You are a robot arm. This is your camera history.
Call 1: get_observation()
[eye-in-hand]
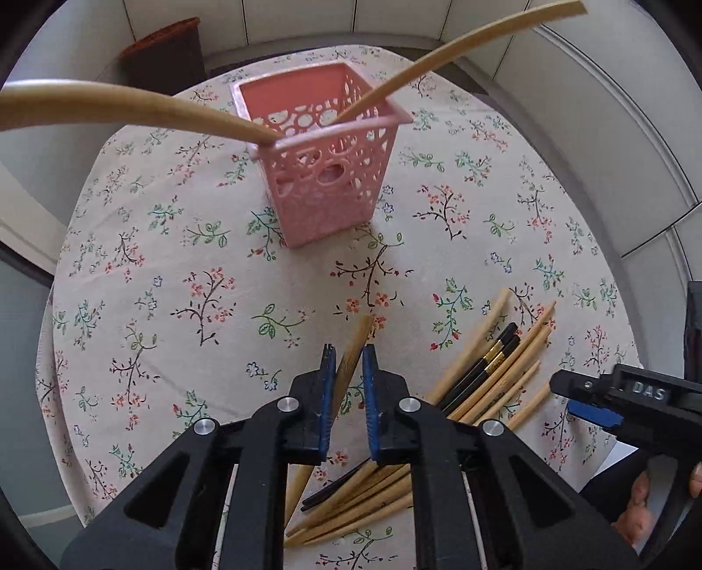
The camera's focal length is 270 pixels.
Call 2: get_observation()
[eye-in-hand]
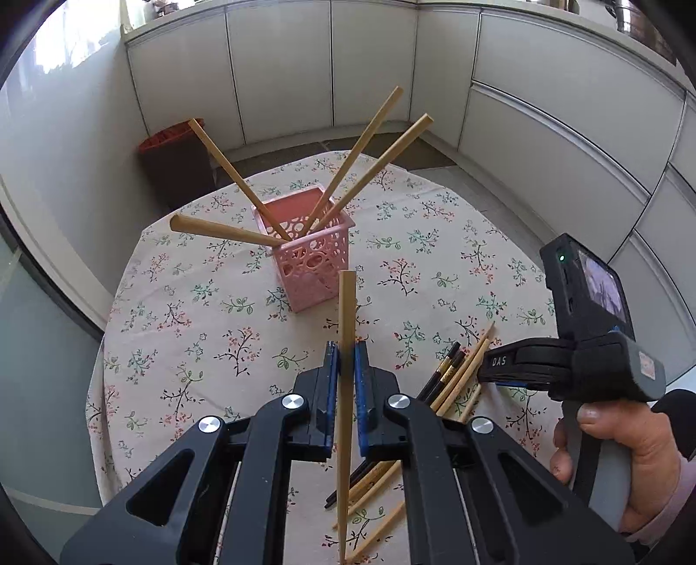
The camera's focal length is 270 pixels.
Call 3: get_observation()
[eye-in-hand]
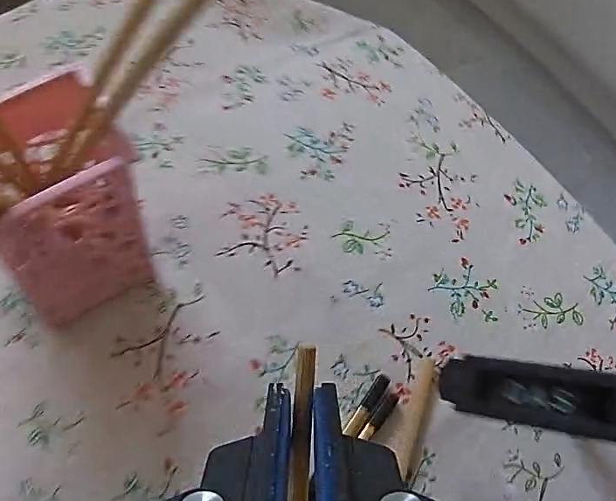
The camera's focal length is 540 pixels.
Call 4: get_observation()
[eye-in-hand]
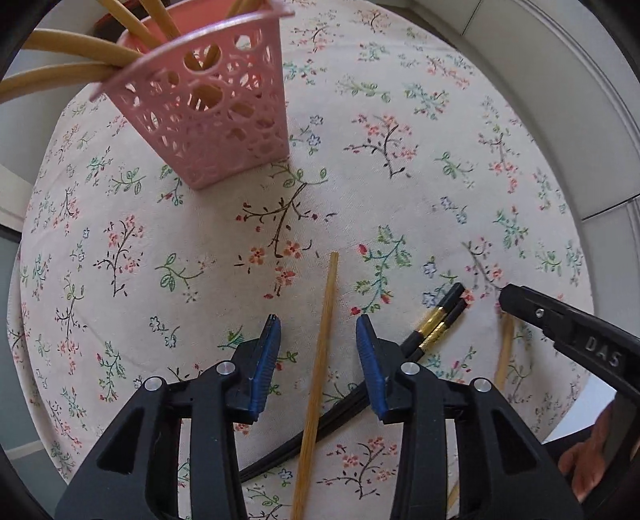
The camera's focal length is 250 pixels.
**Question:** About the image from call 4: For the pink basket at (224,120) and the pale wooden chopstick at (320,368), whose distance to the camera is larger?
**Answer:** Between the pale wooden chopstick at (320,368) and the pink basket at (224,120), the one that lies farther from the camera is the pale wooden chopstick.

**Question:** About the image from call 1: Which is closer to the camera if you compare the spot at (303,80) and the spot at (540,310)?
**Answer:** Of the spot at (303,80) and the spot at (540,310), the camera is closer to the spot at (303,80).

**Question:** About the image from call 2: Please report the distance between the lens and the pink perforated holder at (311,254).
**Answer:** The camera's distance to the pink perforated holder at (311,254) comes out to 233 mm.

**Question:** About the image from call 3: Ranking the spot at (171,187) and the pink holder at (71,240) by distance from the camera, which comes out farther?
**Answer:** Given the spot at (171,187) and the pink holder at (71,240), the farther one from the lens is the spot at (171,187).

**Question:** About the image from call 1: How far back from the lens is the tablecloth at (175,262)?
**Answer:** The camera depth at the tablecloth at (175,262) is 180 mm.

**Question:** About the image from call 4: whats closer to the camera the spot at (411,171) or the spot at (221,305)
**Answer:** Of the spot at (411,171) and the spot at (221,305), the camera is closer to the spot at (221,305).

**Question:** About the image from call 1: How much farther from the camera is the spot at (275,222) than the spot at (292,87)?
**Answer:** Along the depth axis, the spot at (275,222) lies beyond the spot at (292,87) by 66 mm.

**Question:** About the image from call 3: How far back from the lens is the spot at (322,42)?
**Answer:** The spot at (322,42) sits 418 mm from the camera.

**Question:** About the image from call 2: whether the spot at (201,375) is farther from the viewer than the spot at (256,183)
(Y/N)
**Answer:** N

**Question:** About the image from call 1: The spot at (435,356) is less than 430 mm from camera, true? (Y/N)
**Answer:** Y

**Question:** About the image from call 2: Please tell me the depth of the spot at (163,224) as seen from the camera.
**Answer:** Along the camera's viewing axis, the spot at (163,224) is 385 mm out.

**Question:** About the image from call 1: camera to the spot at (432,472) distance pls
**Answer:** The camera depth at the spot at (432,472) is 48 mm.

